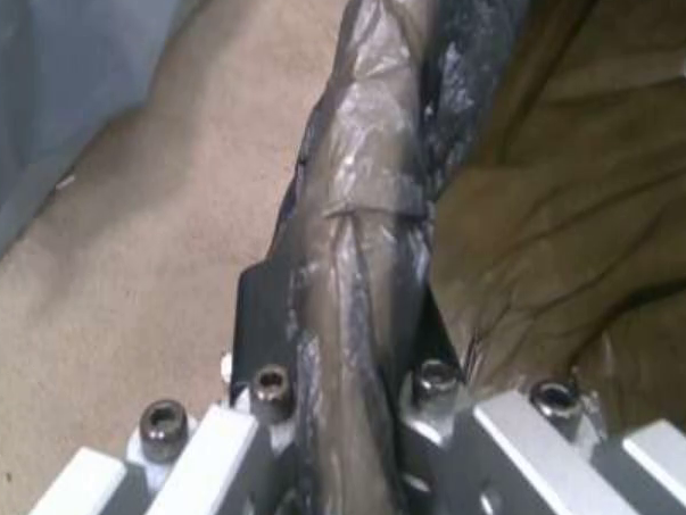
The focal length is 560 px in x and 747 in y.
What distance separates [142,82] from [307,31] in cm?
38.6

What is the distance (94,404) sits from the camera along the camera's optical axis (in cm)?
43.2

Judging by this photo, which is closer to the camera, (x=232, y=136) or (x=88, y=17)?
(x=88, y=17)

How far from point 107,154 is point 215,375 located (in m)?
0.24

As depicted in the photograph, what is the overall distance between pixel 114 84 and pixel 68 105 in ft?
0.14

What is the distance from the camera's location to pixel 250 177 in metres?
0.61

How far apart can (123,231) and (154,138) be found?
112 millimetres

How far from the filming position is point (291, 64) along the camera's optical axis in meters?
0.73

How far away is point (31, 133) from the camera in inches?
13.87

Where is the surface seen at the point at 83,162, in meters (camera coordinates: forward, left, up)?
(0.564, 0.278, 0.076)

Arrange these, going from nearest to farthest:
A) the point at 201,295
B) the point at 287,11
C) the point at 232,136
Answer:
the point at 201,295 < the point at 232,136 < the point at 287,11

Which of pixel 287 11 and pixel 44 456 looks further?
pixel 287 11

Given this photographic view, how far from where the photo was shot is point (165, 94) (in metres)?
0.64

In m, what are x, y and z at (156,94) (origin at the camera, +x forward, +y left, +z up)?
(0.641, 0.225, 0.146)

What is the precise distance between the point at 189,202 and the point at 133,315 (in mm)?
121

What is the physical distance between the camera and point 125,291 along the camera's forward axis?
1.611 ft

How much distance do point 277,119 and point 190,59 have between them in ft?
0.44

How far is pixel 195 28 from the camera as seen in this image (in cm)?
72.5

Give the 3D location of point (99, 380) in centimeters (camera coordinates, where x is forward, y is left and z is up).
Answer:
(44.3, 20.3, -7.7)

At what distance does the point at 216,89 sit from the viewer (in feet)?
2.20

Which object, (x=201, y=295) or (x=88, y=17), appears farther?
(x=201, y=295)

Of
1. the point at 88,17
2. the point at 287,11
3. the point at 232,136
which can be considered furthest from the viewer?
the point at 287,11

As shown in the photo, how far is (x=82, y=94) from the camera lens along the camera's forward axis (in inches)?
14.96
